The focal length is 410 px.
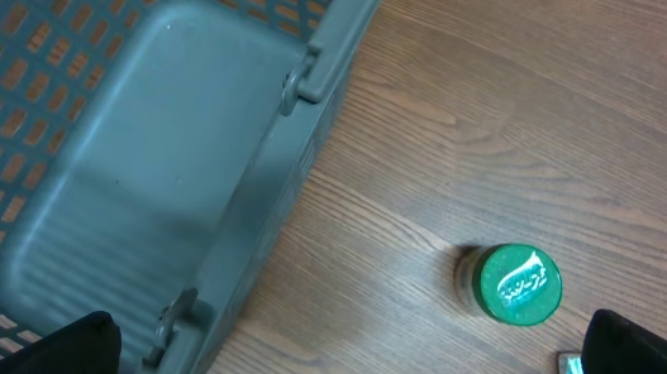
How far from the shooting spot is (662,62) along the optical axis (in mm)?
442

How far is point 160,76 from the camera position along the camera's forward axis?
0.446 meters

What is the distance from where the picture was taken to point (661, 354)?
6.9cm

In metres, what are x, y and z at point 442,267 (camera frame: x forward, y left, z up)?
(0.410, -0.109, -0.081)

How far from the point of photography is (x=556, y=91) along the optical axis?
441 millimetres

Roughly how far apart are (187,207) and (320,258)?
0.144m

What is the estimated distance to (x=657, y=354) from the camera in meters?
0.070

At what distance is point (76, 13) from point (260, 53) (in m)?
0.170

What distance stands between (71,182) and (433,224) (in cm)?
37.4

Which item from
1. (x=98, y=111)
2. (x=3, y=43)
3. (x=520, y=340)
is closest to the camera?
(x=3, y=43)

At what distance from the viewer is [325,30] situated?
0.514ft

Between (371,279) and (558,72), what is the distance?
11.95 inches

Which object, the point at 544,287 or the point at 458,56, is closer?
the point at 544,287

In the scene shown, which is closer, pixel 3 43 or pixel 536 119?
pixel 3 43

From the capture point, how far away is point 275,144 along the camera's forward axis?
156 mm

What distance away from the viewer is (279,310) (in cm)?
40.8

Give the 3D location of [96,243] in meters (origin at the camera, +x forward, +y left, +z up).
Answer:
(0.413, 0.237, -0.057)

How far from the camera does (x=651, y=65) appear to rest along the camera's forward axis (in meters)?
0.442

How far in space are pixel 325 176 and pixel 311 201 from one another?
1.19 inches

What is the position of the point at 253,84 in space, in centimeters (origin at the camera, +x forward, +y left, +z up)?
(44.2, 8.5, 11.0)

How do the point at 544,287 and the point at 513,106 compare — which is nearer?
the point at 544,287

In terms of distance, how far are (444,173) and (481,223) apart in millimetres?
62

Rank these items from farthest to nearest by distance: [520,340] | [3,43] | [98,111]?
[98,111] > [520,340] > [3,43]
